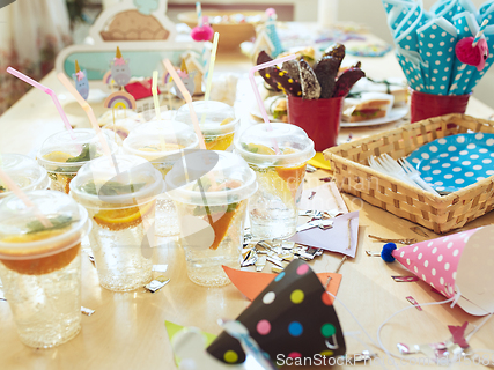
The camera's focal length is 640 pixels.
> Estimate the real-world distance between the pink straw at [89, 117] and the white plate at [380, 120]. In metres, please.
0.595 meters.
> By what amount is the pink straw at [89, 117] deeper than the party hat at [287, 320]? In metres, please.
0.091 meters.
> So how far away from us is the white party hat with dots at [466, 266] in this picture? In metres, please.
0.625 meters.
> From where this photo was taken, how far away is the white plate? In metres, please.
1.087 meters.
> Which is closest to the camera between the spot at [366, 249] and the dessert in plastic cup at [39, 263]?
The dessert in plastic cup at [39, 263].
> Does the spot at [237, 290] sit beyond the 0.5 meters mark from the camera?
Yes.
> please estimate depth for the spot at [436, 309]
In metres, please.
0.625 meters.
